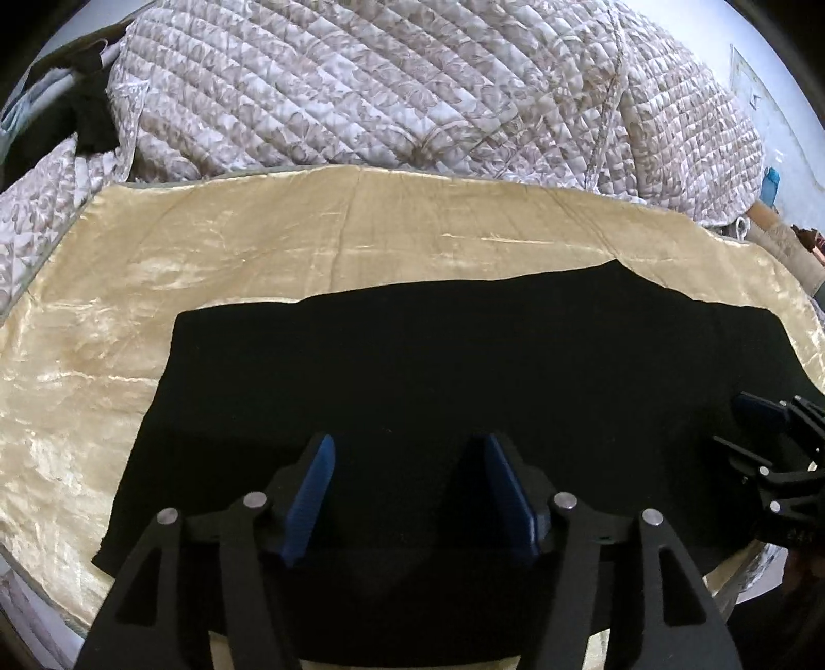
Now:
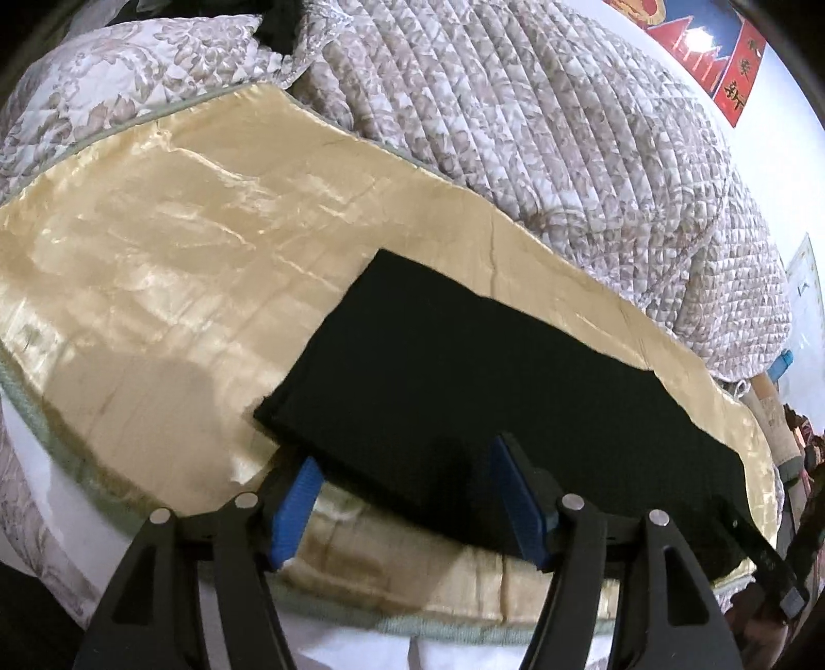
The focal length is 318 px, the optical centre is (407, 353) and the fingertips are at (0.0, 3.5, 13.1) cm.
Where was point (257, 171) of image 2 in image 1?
[104, 287]
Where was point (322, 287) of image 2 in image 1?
[142, 388]
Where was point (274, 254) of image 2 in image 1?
[107, 376]
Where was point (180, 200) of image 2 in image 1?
[51, 360]
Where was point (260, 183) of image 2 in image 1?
[103, 301]
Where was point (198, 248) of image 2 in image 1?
[59, 405]
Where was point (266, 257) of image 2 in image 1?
[99, 385]
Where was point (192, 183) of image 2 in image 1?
[58, 336]
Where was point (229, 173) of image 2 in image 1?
[83, 306]
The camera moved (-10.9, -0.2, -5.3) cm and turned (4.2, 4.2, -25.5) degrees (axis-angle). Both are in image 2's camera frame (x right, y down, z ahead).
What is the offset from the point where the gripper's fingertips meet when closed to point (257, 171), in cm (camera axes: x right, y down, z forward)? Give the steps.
Match in image 1: (104, 287)
Lens distortion: too large to triangulate
Estimated depth ≈ 22.3 cm
Right of the camera ≈ -13.2 cm
Down from the camera ≈ -16.1 cm
From the fingertips = (right, down, depth) - fingertips = (-13.2, -16.1, 22.3) - (0.0, 3.5, 13.1) = (-13.2, -19.6, 9.2) cm
Between the fingers? no
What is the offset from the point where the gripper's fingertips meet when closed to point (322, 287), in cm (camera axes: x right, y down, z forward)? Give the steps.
Match in image 1: (142, 388)
Lens distortion: too large to triangulate
Estimated depth ≈ 17.2 cm
Right of the camera ≈ -4.8 cm
Down from the camera ≈ -3.7 cm
From the fingertips = (right, down, depth) - fingertips = (-4.8, -3.7, 17.2) - (0.0, 3.5, 13.1) = (-4.8, -7.2, 4.1) cm
Between the fingers? no
